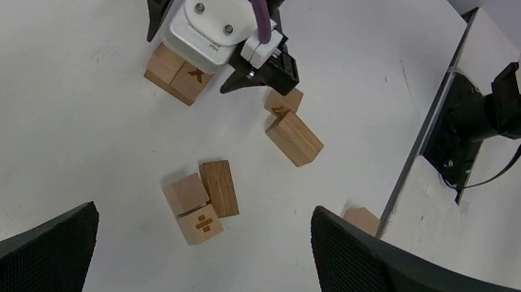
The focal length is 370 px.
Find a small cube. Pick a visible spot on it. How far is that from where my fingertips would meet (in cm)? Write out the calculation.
Where the fingertips would meet: at (201, 212), depth: about 14.9 cm
Small cube: at (200, 225), depth: about 35.5 cm
Forward = object depth - fingertip depth = 35.5 - 14.9 = 20.6 cm
Right of the fingertips: about -1.0 cm
Down from the fingertips: about 3.7 cm
Straight-line distance = sqrt(forward^2 + right^2 + down^2) = sqrt(20.6^2 + (-1.0)^2 + 3.7^2) = 21.0 cm
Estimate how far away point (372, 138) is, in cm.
51.6
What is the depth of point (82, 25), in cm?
38.2
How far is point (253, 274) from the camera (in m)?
0.397
